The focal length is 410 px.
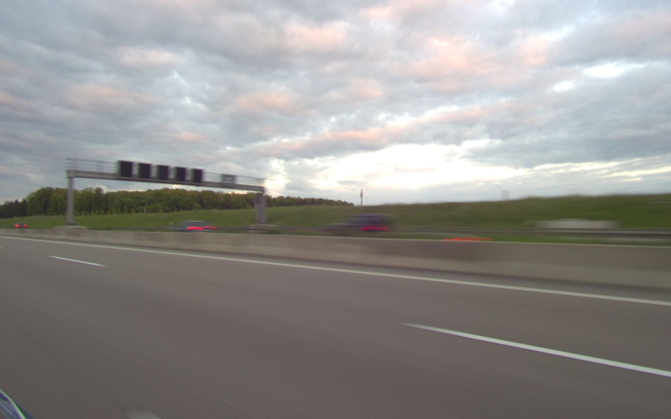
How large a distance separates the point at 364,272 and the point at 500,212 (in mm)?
26077

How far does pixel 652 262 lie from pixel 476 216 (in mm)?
26987

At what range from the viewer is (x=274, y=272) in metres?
11.5

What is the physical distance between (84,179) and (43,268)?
27.2 metres

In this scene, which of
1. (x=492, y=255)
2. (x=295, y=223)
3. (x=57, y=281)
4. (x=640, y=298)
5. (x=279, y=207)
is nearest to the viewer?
(x=640, y=298)

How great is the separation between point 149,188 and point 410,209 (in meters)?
26.1

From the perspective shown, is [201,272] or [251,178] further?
[251,178]

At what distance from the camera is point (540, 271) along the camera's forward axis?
8916 mm

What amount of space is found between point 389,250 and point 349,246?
159cm

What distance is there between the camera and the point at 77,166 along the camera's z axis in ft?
124

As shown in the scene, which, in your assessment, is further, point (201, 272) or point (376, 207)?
point (376, 207)

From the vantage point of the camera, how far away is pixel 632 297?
6.84 metres

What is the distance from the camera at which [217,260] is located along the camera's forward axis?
15.1 metres

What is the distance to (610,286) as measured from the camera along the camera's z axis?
7.92m

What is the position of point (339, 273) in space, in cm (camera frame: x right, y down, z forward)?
(10, 165, 1084)

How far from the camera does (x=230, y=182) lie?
157ft

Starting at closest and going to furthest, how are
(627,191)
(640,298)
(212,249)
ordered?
(640,298) → (212,249) → (627,191)

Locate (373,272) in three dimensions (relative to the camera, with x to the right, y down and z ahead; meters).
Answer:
(1.01, 1.64, 10.90)

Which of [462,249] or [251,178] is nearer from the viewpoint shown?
[462,249]

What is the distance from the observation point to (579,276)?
27.4 ft

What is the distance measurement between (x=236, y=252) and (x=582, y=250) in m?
12.5

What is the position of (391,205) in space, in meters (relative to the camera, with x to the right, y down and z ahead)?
(6.29, -0.39, 45.63)

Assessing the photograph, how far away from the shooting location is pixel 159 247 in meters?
21.6
